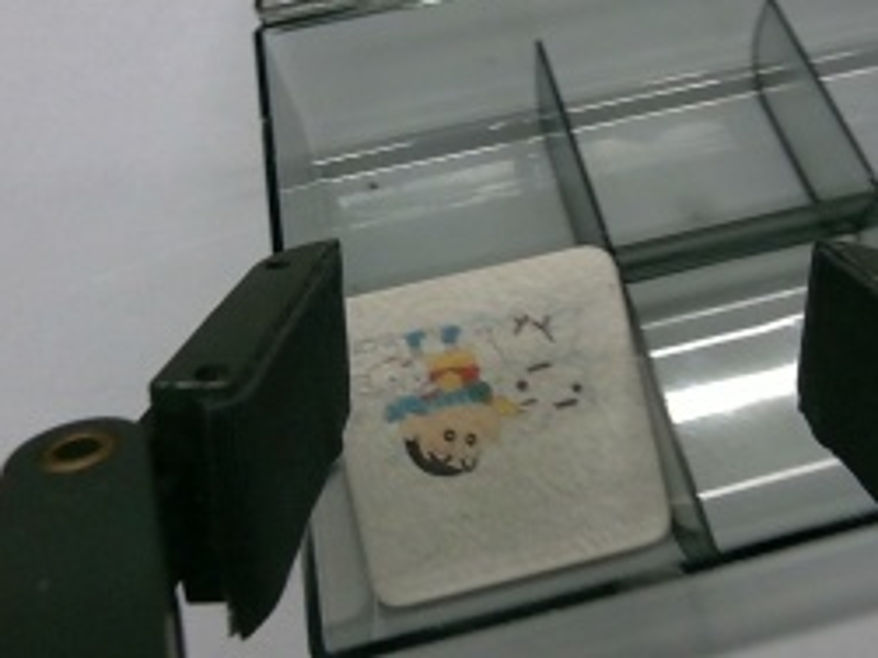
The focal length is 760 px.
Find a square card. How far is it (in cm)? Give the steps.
Pixel: (508, 432)
Opposite edges: (461, 275), (527, 576)
Apparent span = √((527 - 461)² + (576 - 275)²) = 308 px
True span ≈ 5.7 cm
Distance = focal length · true span / apparent span = 760 · 5.7 / 308 = 14.1 cm
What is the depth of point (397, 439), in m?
0.145
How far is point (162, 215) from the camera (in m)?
0.191
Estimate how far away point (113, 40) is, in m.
0.222
